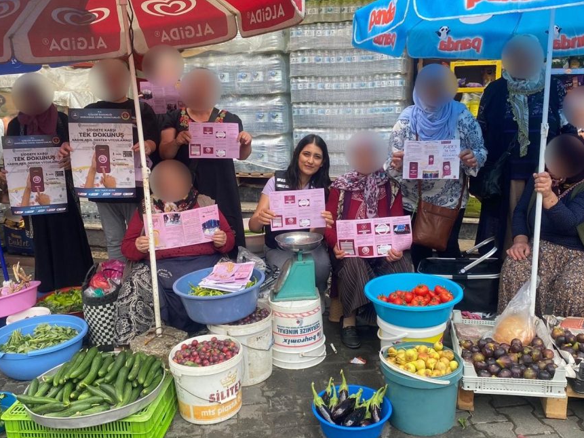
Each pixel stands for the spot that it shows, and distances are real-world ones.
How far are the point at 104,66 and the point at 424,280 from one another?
3.01 metres

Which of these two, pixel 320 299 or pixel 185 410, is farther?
pixel 320 299

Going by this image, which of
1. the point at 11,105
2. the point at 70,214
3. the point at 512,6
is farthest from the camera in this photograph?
the point at 11,105

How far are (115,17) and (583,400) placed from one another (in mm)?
4082

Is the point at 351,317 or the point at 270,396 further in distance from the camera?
the point at 351,317

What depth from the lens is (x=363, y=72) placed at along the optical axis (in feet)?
20.4

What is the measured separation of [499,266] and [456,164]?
102cm

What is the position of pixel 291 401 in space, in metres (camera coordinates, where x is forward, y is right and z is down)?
(3.38, 0.00, 1.23)

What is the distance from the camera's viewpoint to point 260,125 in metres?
6.59

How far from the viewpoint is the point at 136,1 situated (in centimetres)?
349

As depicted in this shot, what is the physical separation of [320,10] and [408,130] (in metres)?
2.76

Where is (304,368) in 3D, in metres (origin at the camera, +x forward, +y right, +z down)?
(3.76, 0.10, 1.13)

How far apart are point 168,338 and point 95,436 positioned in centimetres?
80

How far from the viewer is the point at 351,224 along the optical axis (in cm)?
387

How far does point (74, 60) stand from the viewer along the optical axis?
336 cm

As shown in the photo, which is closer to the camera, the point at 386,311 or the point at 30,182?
the point at 386,311

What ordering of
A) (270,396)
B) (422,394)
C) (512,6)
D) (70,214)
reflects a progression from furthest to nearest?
(70,214) > (270,396) > (422,394) > (512,6)

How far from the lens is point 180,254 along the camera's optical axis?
4006mm

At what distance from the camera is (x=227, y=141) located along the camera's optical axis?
13.7 feet

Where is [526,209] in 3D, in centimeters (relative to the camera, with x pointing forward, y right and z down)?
(396, 187, -7)

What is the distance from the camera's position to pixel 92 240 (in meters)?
6.88

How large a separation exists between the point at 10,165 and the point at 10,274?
2.42 m

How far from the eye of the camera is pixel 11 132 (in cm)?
462
